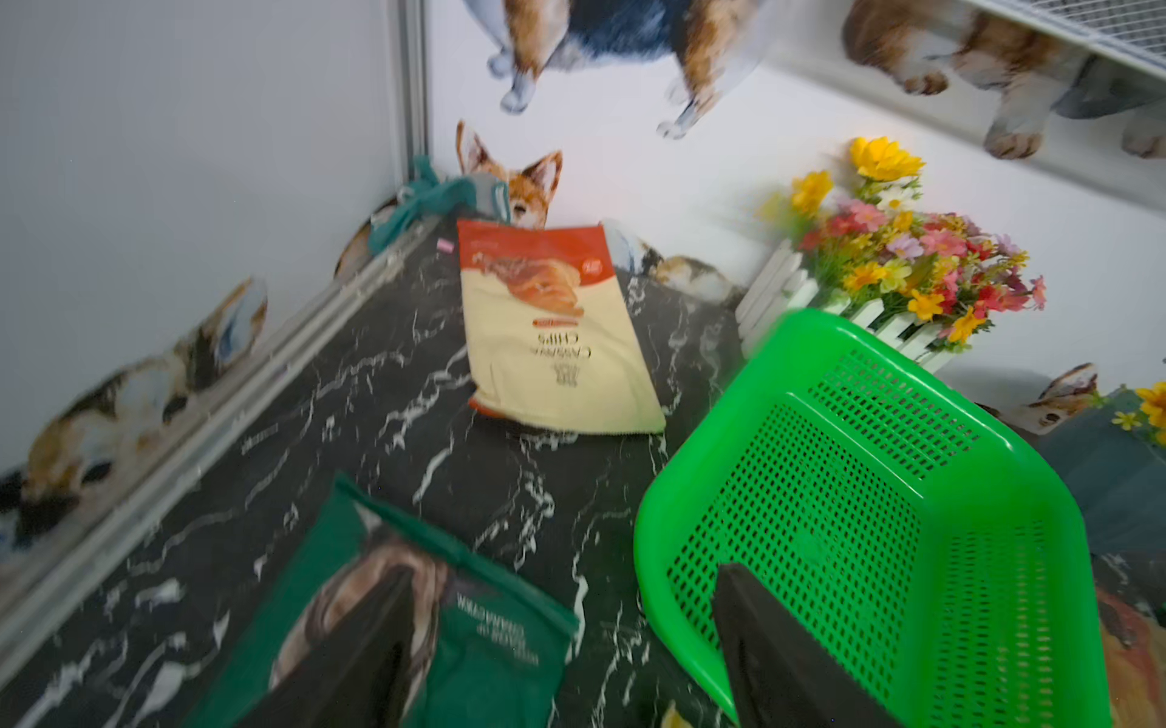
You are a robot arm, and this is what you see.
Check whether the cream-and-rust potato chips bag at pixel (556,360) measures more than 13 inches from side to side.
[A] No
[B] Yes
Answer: A
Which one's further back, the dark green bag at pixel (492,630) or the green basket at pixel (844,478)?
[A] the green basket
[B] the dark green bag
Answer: A
